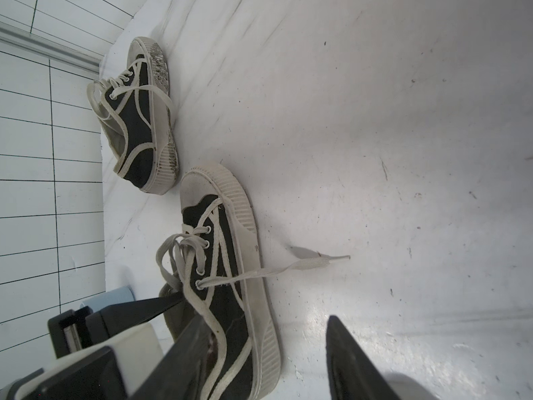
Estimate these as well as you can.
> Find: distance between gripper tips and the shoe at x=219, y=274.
13.5 centimetres.
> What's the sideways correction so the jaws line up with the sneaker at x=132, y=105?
Left by 19.4 centimetres.
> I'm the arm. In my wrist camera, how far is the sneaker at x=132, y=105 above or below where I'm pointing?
Up by 5.6 centimetres.
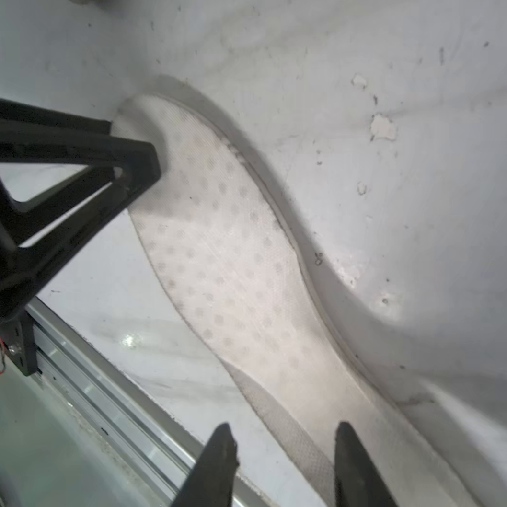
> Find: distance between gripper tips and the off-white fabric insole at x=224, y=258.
7.2 centimetres.
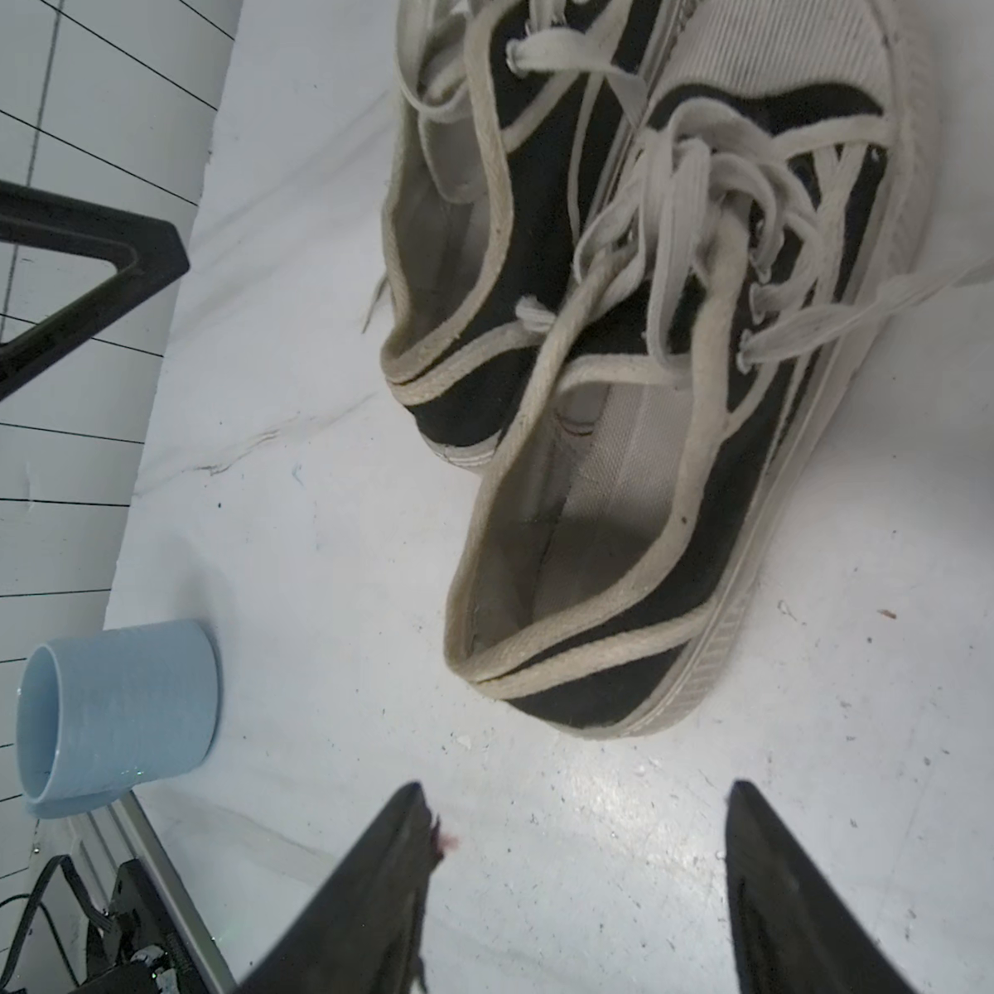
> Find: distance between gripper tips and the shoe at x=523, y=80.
19.0 centimetres.
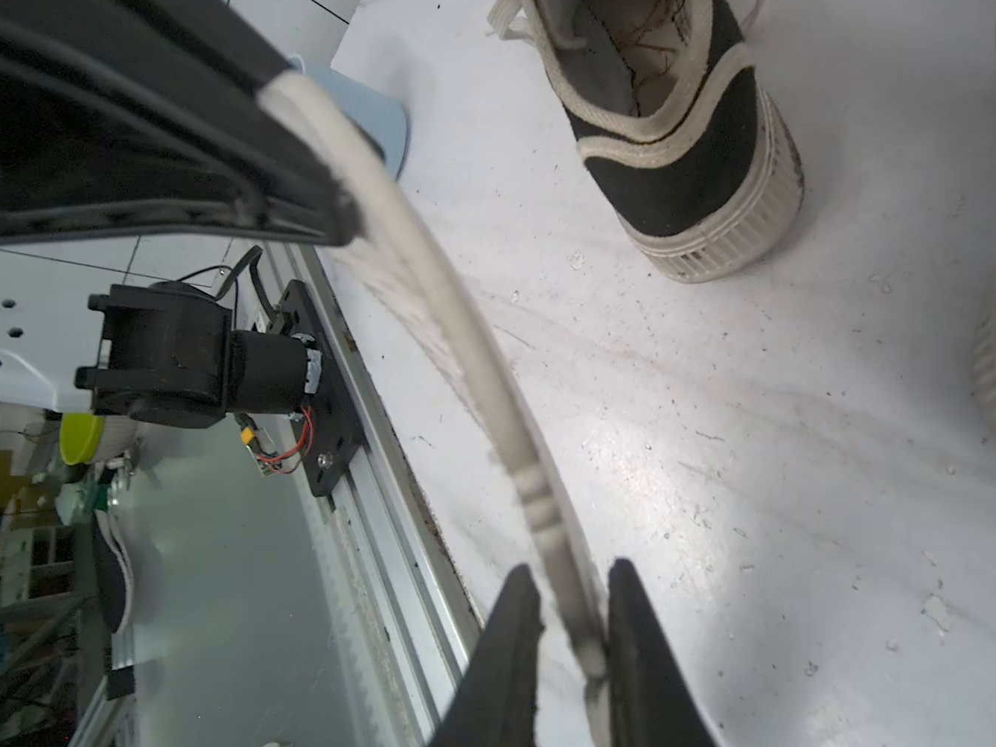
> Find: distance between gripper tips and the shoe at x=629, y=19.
23.1 centimetres.
